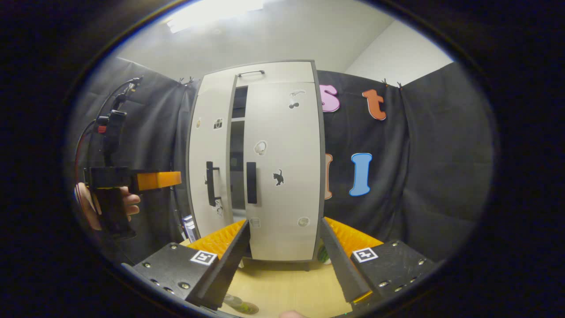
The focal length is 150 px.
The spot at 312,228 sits 46.4 cm from the camera.
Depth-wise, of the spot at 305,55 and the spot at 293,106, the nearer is the spot at 293,106.
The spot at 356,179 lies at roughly 85.8 cm from the camera.
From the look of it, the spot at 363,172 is 85.3 cm from the camera.
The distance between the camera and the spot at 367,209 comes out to 85.9 cm.
